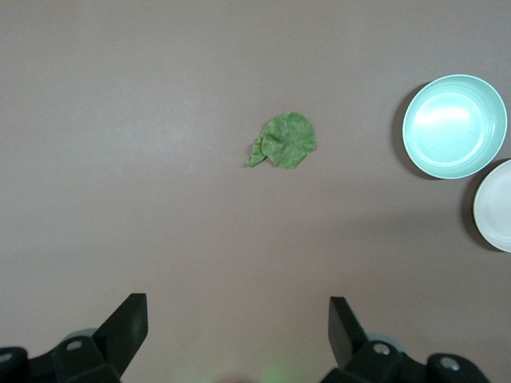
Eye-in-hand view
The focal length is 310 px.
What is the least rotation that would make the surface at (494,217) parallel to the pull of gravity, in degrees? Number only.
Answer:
87
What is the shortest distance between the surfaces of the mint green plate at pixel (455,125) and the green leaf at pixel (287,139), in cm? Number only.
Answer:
16.6
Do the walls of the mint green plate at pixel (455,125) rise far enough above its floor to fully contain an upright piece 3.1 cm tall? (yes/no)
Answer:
No.
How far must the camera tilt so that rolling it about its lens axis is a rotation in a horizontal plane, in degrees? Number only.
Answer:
8
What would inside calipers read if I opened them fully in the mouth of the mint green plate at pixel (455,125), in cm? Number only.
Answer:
18.3
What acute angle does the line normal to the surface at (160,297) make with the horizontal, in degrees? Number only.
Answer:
90
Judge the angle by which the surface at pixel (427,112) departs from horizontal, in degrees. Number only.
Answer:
3
